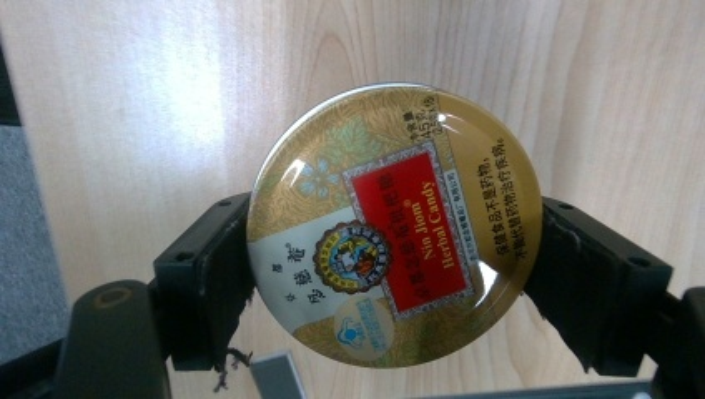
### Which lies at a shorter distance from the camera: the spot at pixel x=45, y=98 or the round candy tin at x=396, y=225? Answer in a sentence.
I'd say the round candy tin at x=396, y=225.

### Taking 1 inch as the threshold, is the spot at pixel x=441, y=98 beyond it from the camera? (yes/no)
Yes

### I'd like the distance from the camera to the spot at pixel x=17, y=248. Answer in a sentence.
I'd estimate 30.4 inches.

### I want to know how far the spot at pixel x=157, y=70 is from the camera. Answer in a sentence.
I'd say 5.8 inches.

